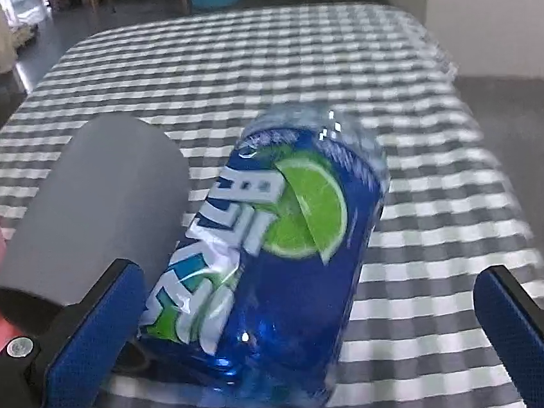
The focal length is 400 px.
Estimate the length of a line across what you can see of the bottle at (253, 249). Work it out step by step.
Actual size: about 5.9 cm
Opposite edges: (187, 230), (359, 280)
Size in pixels = sqrt((359 - 187)^2 + (280 - 230)^2) = 179 px
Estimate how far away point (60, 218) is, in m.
0.121
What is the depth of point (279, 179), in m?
0.134
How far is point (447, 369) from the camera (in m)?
0.136
